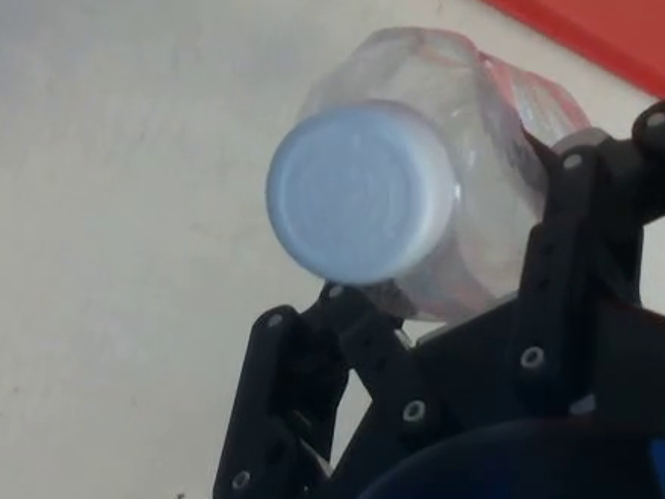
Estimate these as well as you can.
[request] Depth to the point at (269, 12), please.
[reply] 40.0 cm
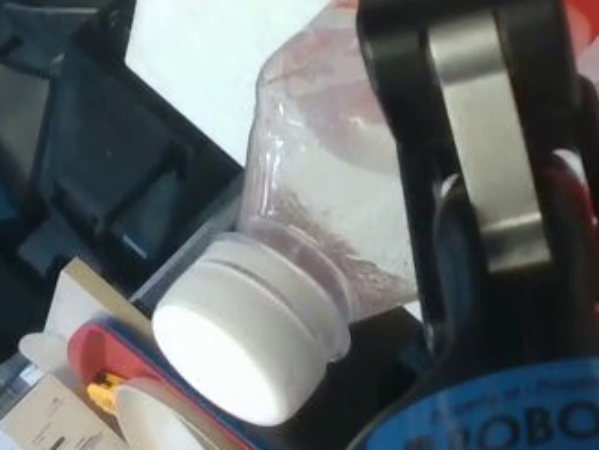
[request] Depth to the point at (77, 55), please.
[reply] 144.0 cm
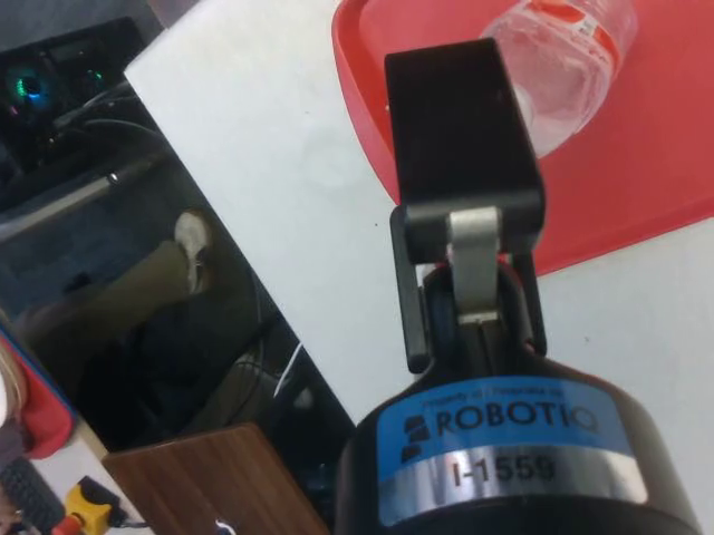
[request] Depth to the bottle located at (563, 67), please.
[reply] 31.3 cm
